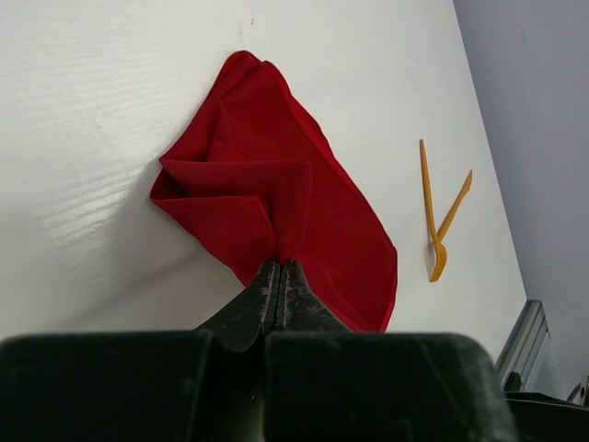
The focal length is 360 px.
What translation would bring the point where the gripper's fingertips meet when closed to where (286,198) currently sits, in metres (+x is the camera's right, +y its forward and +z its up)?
(0.002, 0.001, 0.028)

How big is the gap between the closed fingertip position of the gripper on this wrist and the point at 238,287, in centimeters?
11.4

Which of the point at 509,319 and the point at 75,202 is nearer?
the point at 75,202

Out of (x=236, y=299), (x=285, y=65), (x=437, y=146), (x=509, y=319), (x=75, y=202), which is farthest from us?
(x=509, y=319)

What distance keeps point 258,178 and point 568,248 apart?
2.292 feet

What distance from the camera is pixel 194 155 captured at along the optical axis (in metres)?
0.236

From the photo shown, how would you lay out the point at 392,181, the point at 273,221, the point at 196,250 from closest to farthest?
the point at 273,221 < the point at 196,250 < the point at 392,181

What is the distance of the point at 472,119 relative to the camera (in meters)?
0.587

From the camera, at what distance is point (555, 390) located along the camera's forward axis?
723 millimetres

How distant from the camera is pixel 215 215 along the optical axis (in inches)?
6.76

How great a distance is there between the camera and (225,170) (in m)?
0.171

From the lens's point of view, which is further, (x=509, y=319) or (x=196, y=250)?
(x=509, y=319)

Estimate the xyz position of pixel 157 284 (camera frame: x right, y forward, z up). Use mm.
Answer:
(-84, 217, -35)

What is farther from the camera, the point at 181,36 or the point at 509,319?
the point at 509,319

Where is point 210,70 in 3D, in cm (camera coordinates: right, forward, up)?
(-6.2, 25.7, 11.2)

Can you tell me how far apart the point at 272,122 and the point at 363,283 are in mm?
164

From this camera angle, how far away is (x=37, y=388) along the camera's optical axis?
3.1cm

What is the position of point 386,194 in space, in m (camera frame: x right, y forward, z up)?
(0.097, 0.393, 0.034)

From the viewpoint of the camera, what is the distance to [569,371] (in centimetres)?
72.1

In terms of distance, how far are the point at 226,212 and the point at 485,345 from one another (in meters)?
0.514

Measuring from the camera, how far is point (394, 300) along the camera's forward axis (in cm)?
36.8

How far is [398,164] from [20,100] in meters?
0.351

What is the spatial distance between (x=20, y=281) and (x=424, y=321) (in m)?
0.386

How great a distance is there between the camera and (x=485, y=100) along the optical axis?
0.638 m

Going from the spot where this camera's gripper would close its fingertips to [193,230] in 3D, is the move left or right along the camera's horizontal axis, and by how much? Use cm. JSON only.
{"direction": "left", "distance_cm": 5.4}

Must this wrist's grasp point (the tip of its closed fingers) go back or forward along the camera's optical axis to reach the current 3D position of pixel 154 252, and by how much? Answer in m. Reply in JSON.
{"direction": "forward", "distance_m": 0.068}

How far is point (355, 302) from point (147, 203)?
19.4 centimetres
